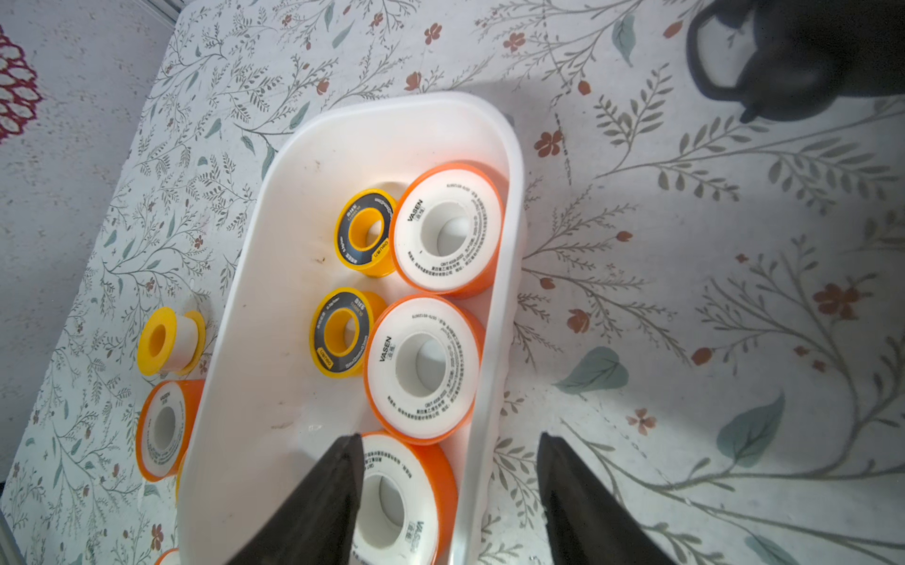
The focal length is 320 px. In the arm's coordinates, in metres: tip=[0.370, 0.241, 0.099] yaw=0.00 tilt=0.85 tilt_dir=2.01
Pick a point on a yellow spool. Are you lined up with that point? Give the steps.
Yellow spool: at (369, 208)
Spot straight below the gripper: (480, 441)
Offset right in the picture ~ -0.091 m
Offset up in the picture ~ 0.124 m
Picture right, in the arm's axes = (cos(yaw), sin(yaw)) = (cos(0.00), sin(0.00)) = (1.000, 0.000)
Picture up, in the arm's axes = (-sin(yaw), cos(yaw)) = (0.000, 1.000)
Move = offset right * picture right + offset up * picture up = -0.091 * (1.000, 0.000) + 0.124 * (0.000, 1.000) = (-0.091, 0.124) m
Target = tip + move = (0.370, 0.241) + (-0.091, 0.124) = (0.279, 0.365) m
Distance to move = sqrt((-0.091)**2 + 0.124**2) = 0.154 m
Lined up (within 0.02 m)? 0.154 >= 0.02, so no
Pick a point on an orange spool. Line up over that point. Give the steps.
Orange spool: at (174, 399)
Spot straight below the gripper: (480, 441)
Offset right in the picture ~ -0.282 m
Offset up in the picture ~ 0.001 m
Picture right, in the arm's axes = (cos(yaw), sin(yaw)) = (cos(0.00), sin(0.00)) = (1.000, 0.000)
Picture up, in the arm's axes = (-sin(yaw), cos(yaw)) = (0.000, 1.000)
Move = offset right * picture right + offset up * picture up = -0.282 * (1.000, 0.000) + 0.001 * (0.000, 1.000) = (-0.282, 0.001) m
Target = tip + move = (0.370, 0.241) + (-0.282, 0.001) = (0.088, 0.242) m
Distance to move = sqrt((-0.282)**2 + 0.001**2) = 0.282 m
Lined up already (within 0.02 m)? 0.282 >= 0.02, so no
